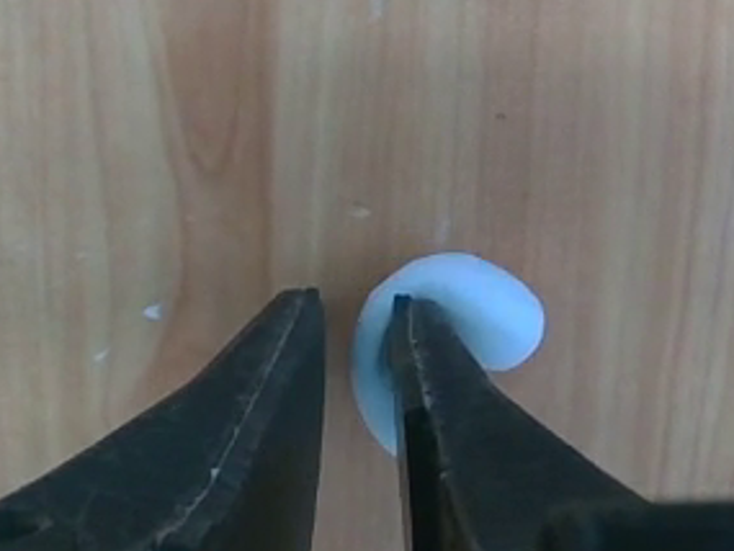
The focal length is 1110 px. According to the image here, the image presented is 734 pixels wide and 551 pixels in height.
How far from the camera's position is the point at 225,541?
88 mm

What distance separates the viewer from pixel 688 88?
15.5 centimetres

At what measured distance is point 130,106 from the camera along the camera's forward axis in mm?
139

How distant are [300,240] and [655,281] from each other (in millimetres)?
55

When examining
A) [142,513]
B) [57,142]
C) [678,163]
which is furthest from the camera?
[678,163]

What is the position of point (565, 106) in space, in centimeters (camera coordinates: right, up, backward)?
(2.8, 2.4, -15.2)

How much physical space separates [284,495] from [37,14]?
64 mm

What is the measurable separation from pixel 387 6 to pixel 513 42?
0.060 ft

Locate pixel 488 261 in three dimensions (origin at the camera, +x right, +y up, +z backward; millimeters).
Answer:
(17, 2, -157)

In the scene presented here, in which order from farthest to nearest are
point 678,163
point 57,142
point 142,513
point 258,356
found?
point 678,163, point 57,142, point 258,356, point 142,513

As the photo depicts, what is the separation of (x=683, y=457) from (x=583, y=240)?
4.2 cm

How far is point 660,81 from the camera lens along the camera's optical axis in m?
0.154

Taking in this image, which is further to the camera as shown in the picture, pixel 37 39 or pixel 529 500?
pixel 37 39

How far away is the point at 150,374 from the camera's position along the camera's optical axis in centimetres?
15.2

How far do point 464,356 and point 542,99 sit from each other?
0.048 meters

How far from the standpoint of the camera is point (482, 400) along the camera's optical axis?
0.338 feet

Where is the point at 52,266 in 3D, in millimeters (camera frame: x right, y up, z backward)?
(-40, 1, -144)

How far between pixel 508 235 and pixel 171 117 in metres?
0.050

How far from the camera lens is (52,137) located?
0.453 ft

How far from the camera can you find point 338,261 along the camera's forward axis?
15.2 centimetres

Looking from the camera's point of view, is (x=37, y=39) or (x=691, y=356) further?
(x=691, y=356)

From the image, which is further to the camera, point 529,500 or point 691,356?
point 691,356

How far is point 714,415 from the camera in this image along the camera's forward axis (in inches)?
6.90
